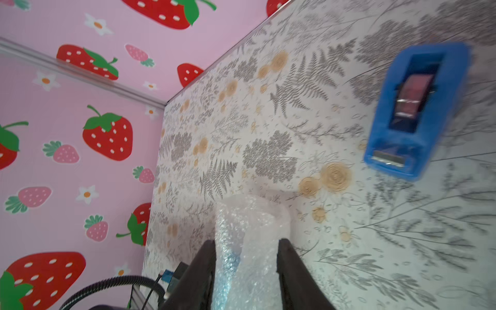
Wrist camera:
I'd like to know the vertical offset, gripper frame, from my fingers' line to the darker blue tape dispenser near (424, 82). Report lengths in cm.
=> up: 7.1 cm
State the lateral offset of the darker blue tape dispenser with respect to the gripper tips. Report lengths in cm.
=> right: 15.5 cm
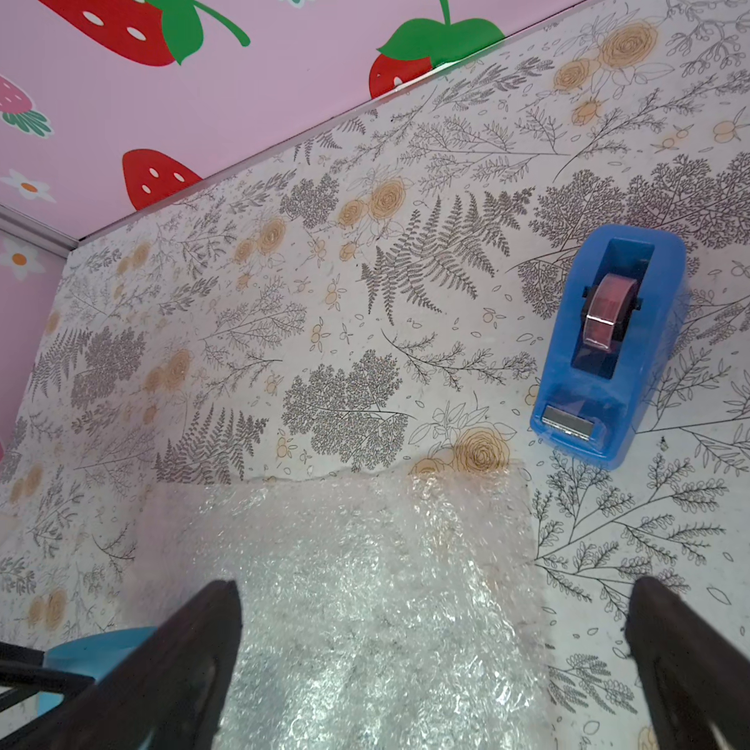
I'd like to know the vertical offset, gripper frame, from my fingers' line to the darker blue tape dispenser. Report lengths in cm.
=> up: 1.9 cm
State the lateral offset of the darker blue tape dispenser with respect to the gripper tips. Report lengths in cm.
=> right: 9.4 cm
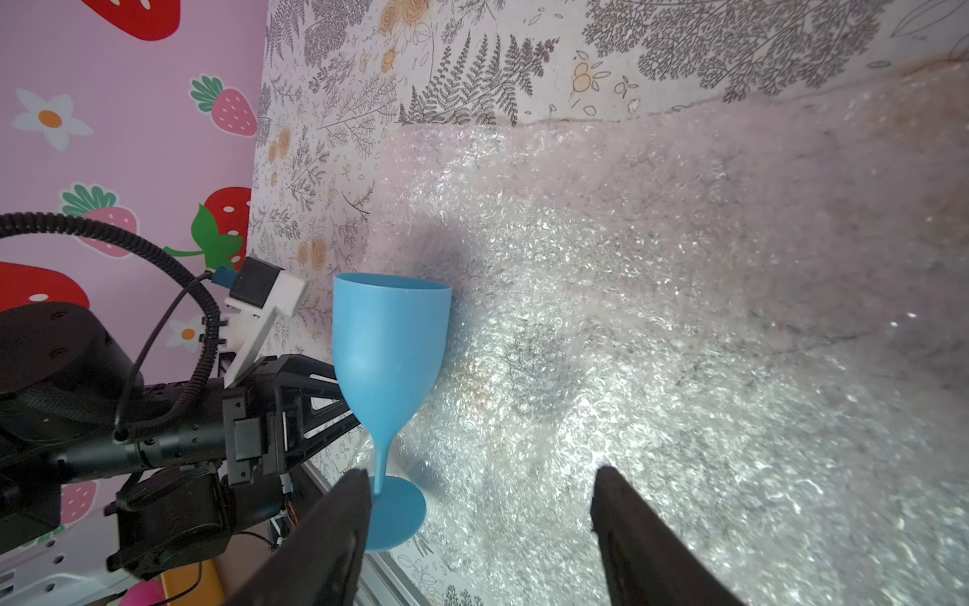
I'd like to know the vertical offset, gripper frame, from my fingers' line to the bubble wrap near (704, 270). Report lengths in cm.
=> up: 2.5 cm
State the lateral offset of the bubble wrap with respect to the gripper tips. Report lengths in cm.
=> right: 10.9 cm
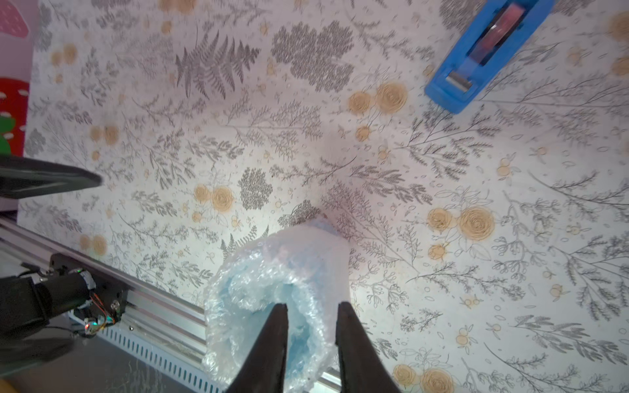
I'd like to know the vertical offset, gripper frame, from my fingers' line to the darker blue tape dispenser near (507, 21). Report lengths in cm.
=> up: 13.1 cm
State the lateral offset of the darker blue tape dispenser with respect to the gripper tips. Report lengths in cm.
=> right: 18.8 cm
